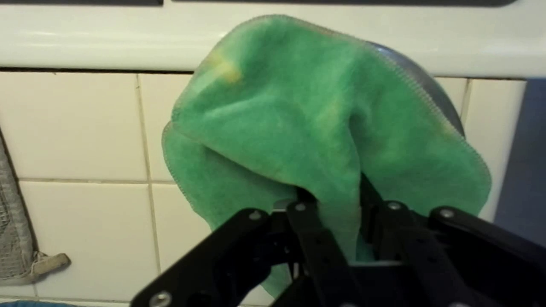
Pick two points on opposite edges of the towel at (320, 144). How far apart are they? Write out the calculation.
True span ≈ 17.1 cm
Edge pixels: (177, 99), (487, 197)
Span in pixels = √((487 − 177)² + (197 − 99)²) = 325 px
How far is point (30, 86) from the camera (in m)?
0.22
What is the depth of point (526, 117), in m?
0.21
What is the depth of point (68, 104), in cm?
22.3
